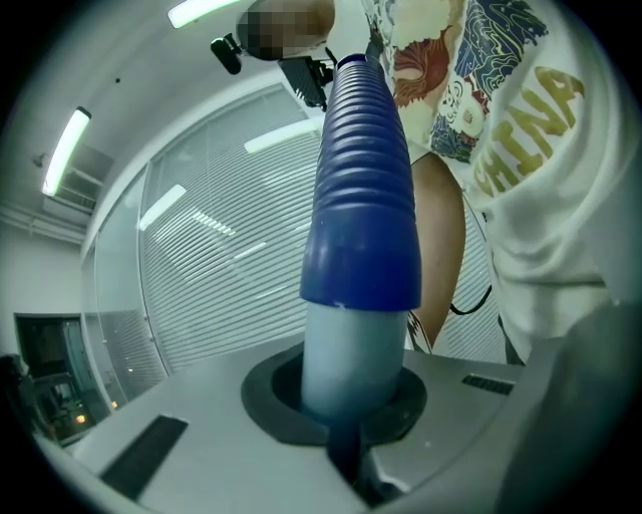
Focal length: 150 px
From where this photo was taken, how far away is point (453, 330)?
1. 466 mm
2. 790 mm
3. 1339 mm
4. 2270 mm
1
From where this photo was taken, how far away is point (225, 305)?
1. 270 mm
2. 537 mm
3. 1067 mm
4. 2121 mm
2
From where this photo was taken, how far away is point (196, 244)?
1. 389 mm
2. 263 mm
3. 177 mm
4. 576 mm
4
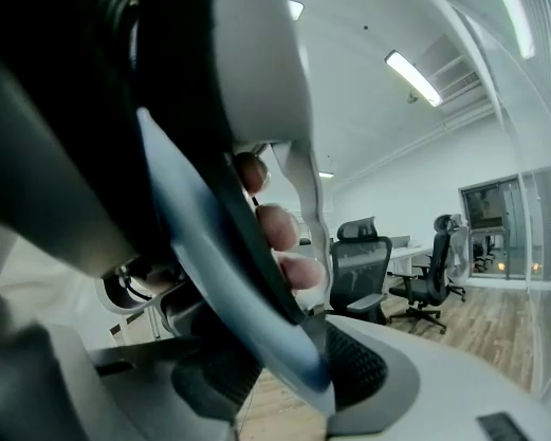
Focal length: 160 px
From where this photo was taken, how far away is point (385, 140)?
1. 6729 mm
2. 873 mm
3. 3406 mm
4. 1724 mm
3
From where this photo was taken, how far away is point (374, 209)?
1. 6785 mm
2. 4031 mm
2
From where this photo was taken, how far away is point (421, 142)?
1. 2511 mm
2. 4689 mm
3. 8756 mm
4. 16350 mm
1
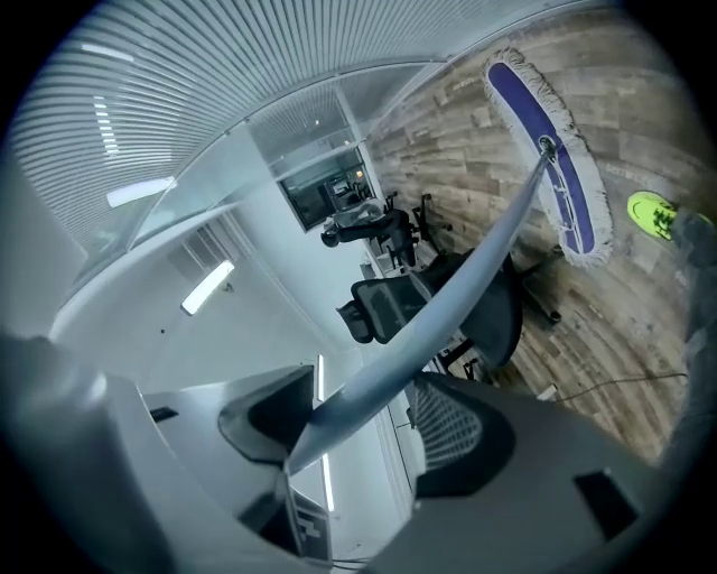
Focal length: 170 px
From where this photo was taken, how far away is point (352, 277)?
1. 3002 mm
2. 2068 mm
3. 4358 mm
3
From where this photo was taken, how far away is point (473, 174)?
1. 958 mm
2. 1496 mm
1
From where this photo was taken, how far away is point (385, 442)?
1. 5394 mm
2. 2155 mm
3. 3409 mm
3
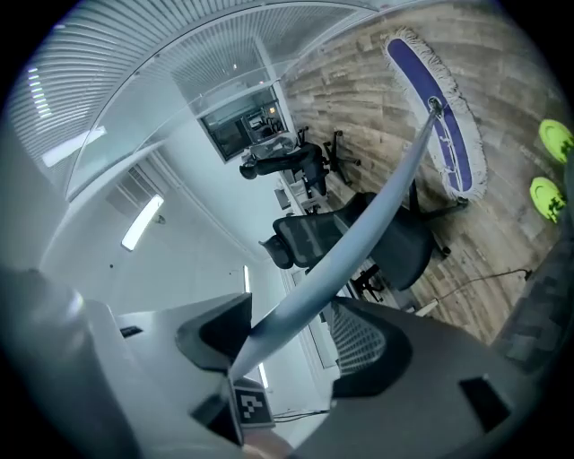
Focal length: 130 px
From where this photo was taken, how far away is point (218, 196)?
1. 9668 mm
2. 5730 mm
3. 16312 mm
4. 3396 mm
4
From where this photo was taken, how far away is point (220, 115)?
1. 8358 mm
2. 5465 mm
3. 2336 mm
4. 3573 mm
3
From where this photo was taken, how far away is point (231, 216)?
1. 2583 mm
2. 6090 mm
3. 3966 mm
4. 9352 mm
3
